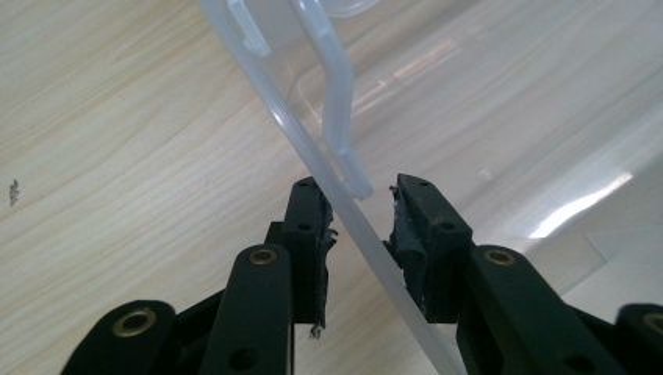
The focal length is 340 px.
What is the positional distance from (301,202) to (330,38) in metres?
0.15

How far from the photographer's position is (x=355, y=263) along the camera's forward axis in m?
0.18

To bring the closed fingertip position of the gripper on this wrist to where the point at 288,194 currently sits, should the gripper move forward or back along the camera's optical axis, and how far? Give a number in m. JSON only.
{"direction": "forward", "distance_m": 0.074}

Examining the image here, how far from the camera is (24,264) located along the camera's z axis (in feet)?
0.63

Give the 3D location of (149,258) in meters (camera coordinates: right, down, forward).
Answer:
(-0.101, 0.039, 0.186)

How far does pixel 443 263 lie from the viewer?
0.08 m

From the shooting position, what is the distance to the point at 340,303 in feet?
0.57

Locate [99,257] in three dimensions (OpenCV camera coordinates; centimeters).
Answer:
(-13.0, 3.9, 18.9)

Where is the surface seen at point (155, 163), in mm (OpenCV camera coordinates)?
(-103, -14, 198)

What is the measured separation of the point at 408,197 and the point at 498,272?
0.117 feet

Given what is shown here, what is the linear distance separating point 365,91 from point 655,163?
0.16m

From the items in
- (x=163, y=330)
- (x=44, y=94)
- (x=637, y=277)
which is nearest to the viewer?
(x=163, y=330)

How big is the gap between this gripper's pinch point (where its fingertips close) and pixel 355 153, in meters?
0.08

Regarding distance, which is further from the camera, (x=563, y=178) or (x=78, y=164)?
(x=78, y=164)

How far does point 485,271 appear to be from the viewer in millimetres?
69

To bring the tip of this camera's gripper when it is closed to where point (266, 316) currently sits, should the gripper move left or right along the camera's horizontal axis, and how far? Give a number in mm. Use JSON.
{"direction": "left", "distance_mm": 21}

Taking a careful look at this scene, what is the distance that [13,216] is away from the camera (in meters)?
0.20

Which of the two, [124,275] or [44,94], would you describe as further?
[44,94]

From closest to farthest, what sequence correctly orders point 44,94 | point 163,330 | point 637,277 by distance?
point 163,330 < point 637,277 < point 44,94

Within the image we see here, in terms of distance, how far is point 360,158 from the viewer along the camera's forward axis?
0.19m

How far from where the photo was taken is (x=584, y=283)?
0.541 feet

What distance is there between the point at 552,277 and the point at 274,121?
16.8cm

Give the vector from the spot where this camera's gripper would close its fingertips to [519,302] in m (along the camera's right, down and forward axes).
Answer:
(0.024, 0.013, -0.054)

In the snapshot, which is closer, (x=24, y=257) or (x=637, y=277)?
(x=637, y=277)

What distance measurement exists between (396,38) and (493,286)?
0.578 ft

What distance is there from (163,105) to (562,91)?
231 mm

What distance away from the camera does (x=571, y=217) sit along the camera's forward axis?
0.17 m
